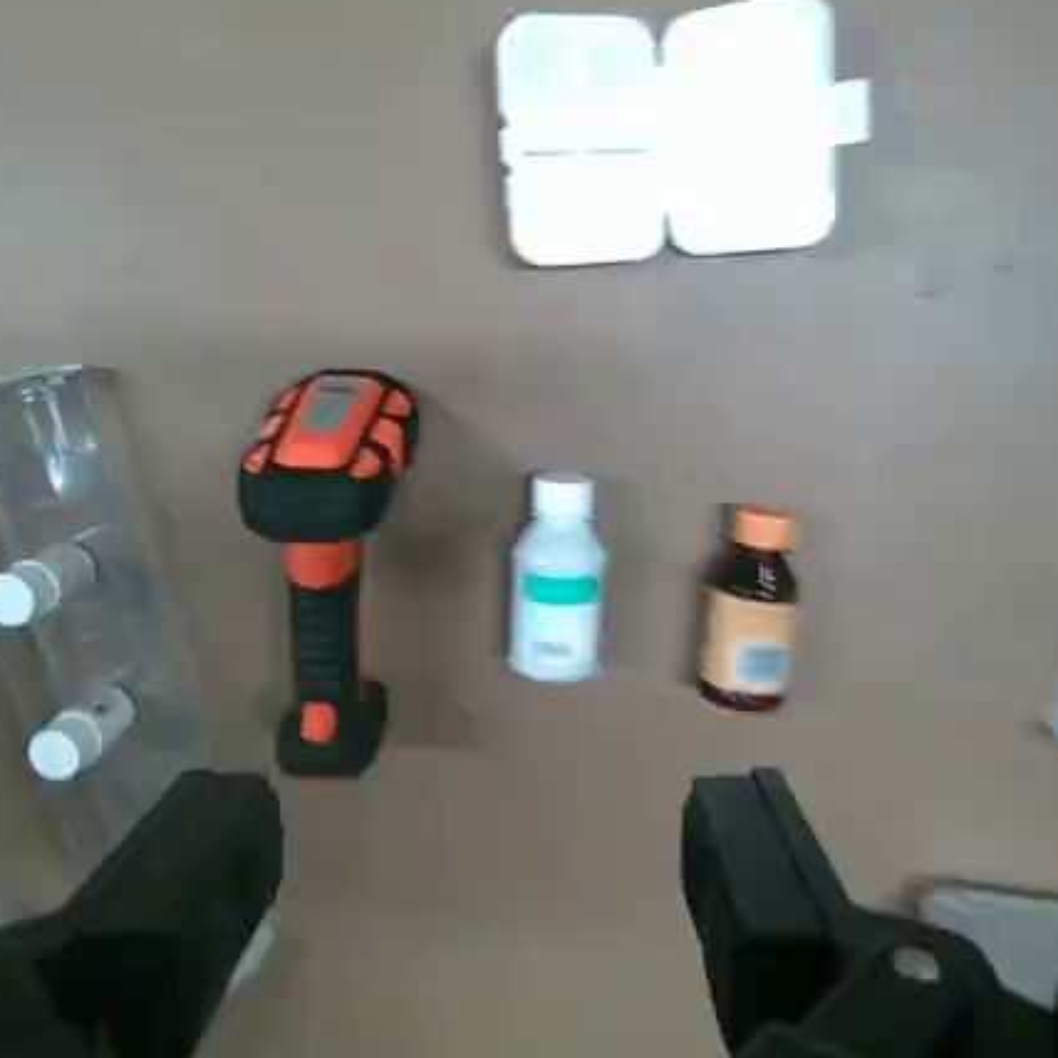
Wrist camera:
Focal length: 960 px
- If a crop mistakenly cut the orange-and-black barcode scanner out of the photo, which half was removed, right or left?
= left
- If the robot kept only the left half of the image, would the orange-and-black barcode scanner still be visible?
= yes
- To swap the places of the white bottle @ (556, 588) and the brown medicine bottle @ (749, 593), which way in the image must the brown medicine bottle @ (749, 593) move, right or left?
= left
- If the brown medicine bottle @ (749, 593) were nudged toward the picture's centre line, which way would it travel, left or right?
= left
